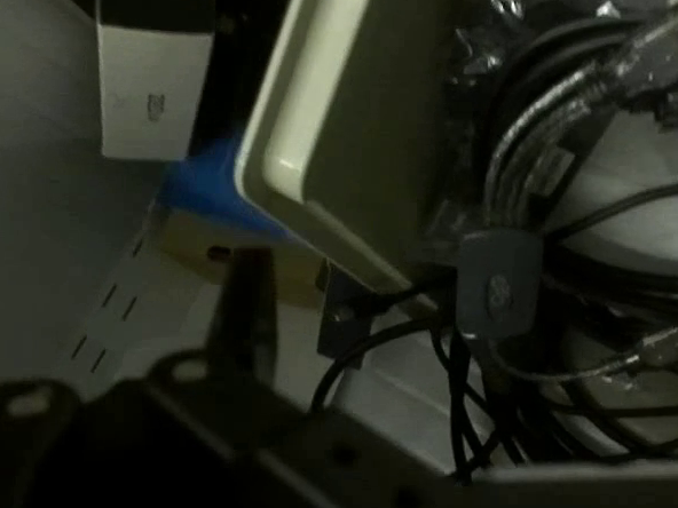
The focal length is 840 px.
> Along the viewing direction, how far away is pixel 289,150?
273 millimeters
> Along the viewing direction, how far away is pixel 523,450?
87 millimeters
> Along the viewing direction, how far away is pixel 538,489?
78 millimeters
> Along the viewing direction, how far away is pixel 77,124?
559 millimeters
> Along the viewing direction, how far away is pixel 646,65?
268 millimeters
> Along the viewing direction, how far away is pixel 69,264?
598 millimeters
